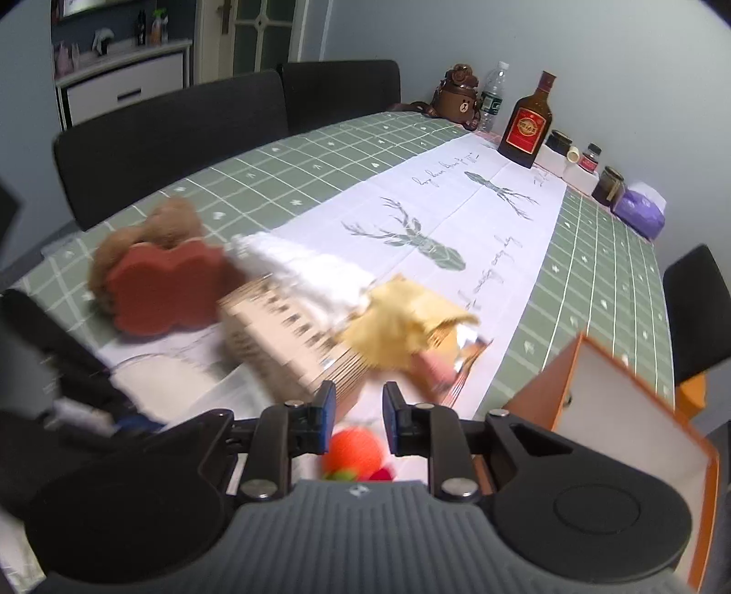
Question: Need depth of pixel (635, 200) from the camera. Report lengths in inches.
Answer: 25.6 inches

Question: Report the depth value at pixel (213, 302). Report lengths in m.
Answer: 0.280 meters

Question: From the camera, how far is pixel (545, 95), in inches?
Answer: 23.5 inches

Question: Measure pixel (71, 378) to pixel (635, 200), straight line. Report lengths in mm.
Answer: 1064 millimeters

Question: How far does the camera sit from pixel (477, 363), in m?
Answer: 0.324 meters

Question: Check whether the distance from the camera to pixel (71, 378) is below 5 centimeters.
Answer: nope

